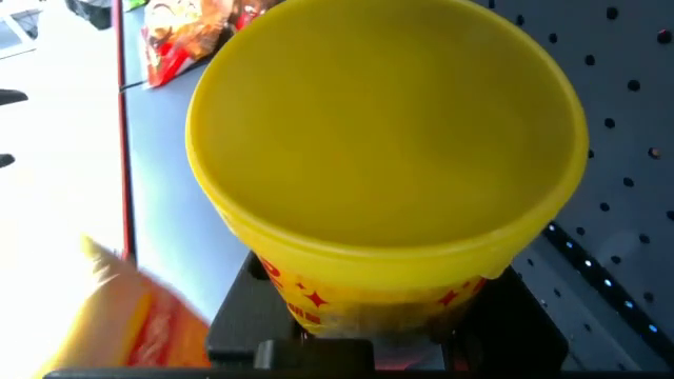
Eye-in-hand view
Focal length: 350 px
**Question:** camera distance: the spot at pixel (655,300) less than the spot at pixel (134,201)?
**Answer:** yes

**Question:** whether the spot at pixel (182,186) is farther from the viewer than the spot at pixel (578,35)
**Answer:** yes

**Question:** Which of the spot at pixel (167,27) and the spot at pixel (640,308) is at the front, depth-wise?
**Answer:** Comparing the spot at pixel (167,27) with the spot at pixel (640,308), the nearer to the camera is the spot at pixel (640,308).

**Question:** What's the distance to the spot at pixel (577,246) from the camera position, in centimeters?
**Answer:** The spot at pixel (577,246) is at a depth of 23.2 centimetres.

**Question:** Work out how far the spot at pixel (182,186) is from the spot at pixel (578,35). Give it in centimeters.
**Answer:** distance from the spot at pixel (182,186) to the spot at pixel (578,35) is roughly 35.9 centimetres

